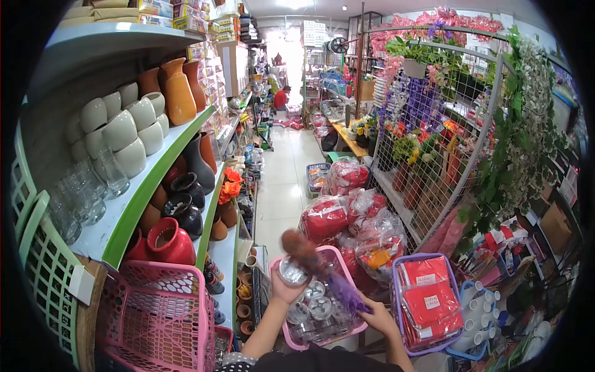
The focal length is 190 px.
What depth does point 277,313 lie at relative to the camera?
0.41 m

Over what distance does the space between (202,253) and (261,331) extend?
349 millimetres

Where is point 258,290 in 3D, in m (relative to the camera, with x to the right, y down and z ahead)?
(-0.267, 0.651, 1.008)

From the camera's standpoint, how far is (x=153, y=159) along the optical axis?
40.9cm

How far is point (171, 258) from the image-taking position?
428mm

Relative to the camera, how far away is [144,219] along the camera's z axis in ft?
1.40

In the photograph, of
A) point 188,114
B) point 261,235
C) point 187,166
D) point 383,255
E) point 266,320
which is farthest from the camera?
point 261,235

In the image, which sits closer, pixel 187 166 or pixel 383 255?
pixel 187 166

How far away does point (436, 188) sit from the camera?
0.83m

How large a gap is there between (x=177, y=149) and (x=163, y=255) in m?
0.33

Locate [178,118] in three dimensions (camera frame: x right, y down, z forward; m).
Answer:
(-0.477, -0.255, 0.592)

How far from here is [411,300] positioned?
524mm

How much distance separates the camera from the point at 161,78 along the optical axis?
503mm

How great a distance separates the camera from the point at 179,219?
1.724 feet

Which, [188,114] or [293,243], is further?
[188,114]

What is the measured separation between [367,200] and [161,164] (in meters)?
1.18

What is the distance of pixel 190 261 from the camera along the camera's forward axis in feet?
1.64

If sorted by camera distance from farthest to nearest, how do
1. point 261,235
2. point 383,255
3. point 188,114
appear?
point 261,235
point 383,255
point 188,114

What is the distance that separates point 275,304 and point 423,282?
0.66 m

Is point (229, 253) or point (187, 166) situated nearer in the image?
point (187, 166)

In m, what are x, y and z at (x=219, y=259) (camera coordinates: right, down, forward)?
(-0.486, 0.446, 0.984)

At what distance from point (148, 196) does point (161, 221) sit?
203 millimetres

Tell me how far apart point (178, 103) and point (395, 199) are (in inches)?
56.42
